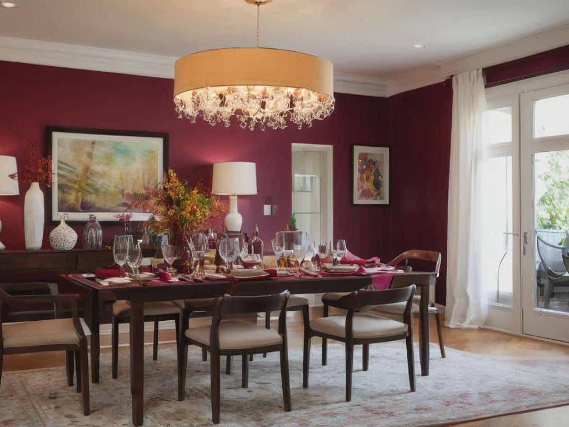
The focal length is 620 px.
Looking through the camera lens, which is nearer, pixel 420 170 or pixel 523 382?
pixel 523 382

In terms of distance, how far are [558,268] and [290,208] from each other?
9.82 ft

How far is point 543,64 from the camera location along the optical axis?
232 inches

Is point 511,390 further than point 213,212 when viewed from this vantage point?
No

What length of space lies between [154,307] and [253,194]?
2334mm

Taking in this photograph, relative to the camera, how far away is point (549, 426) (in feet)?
11.3

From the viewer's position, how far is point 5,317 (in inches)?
227

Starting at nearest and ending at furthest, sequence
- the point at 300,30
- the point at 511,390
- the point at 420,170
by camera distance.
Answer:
the point at 511,390 < the point at 300,30 < the point at 420,170

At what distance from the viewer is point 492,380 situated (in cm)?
438

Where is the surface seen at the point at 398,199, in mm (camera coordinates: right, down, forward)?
(1438, -172, 7862)

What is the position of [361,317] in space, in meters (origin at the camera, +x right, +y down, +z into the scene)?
(0.51, 0.69, 4.14)

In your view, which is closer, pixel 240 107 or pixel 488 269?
pixel 240 107

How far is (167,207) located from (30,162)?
2.63m

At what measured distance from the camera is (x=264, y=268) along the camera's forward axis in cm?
450

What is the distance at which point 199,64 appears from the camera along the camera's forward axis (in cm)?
395

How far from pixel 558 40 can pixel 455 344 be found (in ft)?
9.58

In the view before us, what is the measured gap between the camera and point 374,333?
3879mm

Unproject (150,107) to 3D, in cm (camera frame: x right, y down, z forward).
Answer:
(-141, -112, 656)

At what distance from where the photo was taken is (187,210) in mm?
3969

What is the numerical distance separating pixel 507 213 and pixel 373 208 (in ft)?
6.37

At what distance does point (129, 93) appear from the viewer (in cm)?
646

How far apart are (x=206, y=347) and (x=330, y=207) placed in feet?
14.1

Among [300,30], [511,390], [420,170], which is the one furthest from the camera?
[420,170]
